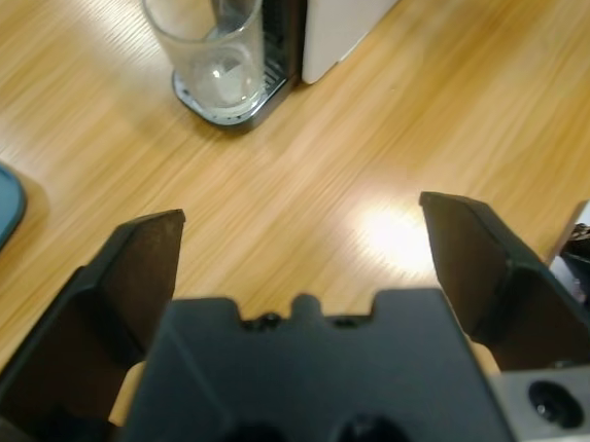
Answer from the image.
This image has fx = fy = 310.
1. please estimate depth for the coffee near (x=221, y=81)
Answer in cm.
22.2
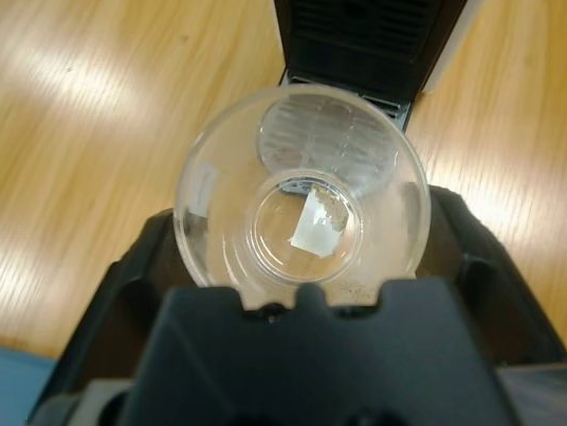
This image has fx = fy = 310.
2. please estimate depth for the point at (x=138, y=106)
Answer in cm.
24.5
